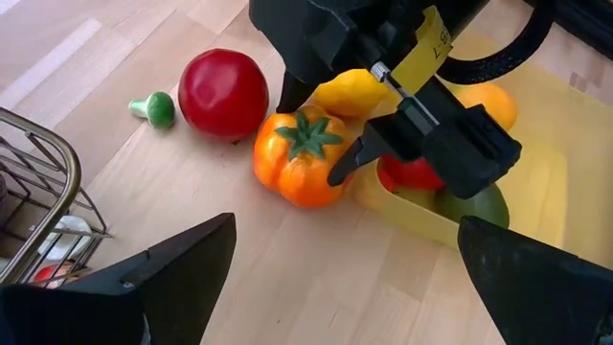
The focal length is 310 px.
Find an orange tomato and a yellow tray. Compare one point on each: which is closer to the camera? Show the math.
Orange tomato: at (303, 142), depth ≈ 23.2 cm
Yellow tray: at (556, 186), depth ≈ 34.7 cm
Compare the depths: 23.2 < 34.7
Closer to the camera: orange tomato
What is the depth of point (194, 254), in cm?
7.6
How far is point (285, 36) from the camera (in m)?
0.13
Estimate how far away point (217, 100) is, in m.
0.22
